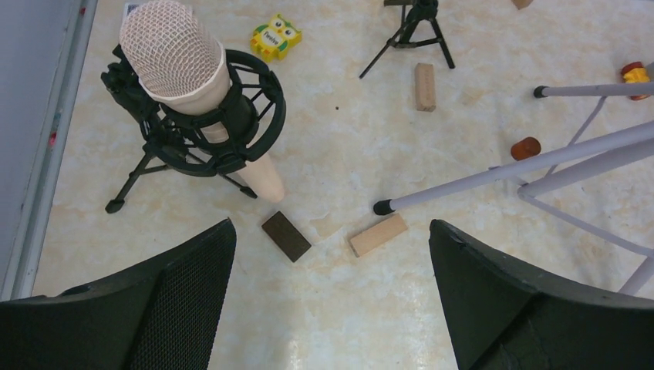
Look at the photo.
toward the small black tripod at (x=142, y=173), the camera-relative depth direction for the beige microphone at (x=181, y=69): farther
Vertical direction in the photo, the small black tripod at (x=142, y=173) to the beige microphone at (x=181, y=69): up.
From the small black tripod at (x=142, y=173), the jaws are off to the right as seen in the photo.
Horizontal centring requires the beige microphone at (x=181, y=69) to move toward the right.
